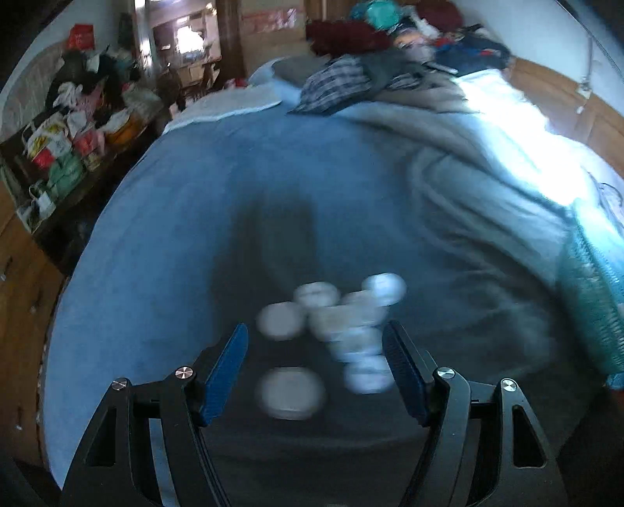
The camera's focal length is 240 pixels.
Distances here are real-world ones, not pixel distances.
The Euclidean distance from point [151, 288] to point [224, 310] measures 0.10 m.
The Euclidean distance from point [276, 410] to point [410, 160] measures 0.47 m.
Between point [429, 260] and point [203, 103], the one lying at greater depth is point [203, 103].
Looking through the camera, point [291, 396] is about 0.15 m away.
Going straight from point [429, 260] to point [203, 103] covers 0.98 m.
The z-distance from the camera to point [151, 288] is 0.22 m.
Between point [276, 410] and point [410, 160], the more distant from the lens is point [410, 160].
From the lens, point [224, 310] is about 0.21 m away.
